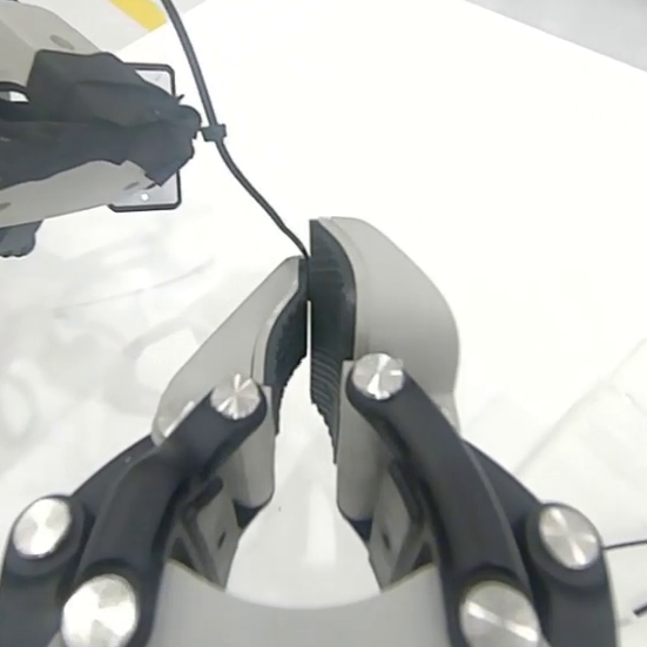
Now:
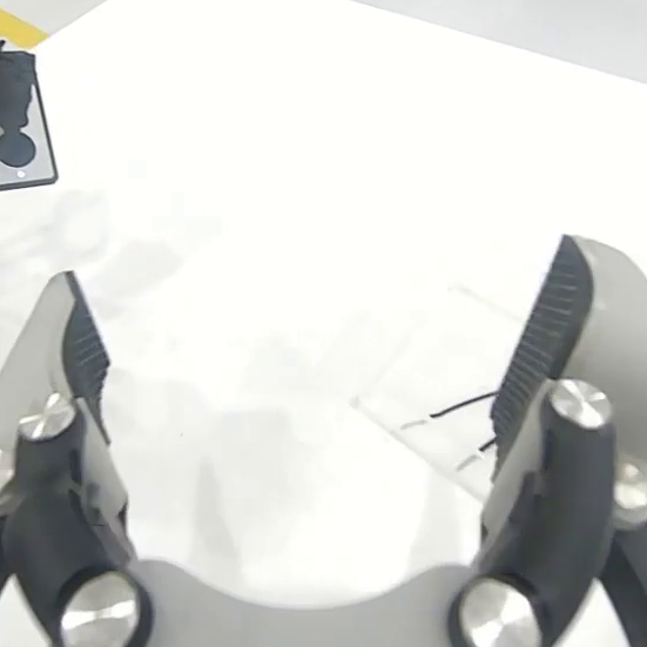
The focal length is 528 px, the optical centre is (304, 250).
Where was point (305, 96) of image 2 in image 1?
[440, 123]
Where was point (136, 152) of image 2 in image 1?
[249, 162]
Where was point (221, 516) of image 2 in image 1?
hidden
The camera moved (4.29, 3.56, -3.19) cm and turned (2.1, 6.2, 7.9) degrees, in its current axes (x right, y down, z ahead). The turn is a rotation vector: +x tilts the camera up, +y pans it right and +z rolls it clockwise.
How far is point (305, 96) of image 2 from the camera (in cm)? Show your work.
Same point in image 1: (440, 123)
Lens distortion: small
Without the rotation = (440, 123) rotated by (-2.1, -6.2, -7.9) degrees = (363, 132)
Parallax in x = 363 - 305 = 58 px
Pixels from centre = 363 - 304 = 59 px
Depth = (focal length × move right - pixels from centre × move ahead) / parallax = (528 × 4.29 - 59 × (-3.19)) / 58 = (2265.12 - (-188.21)) / 58 = 2453.33 / 58 = 42.3 cm
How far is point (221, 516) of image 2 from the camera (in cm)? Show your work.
Same point in image 1: hidden, so can't triangulate
Estimated depth ≈ 24.1 cm
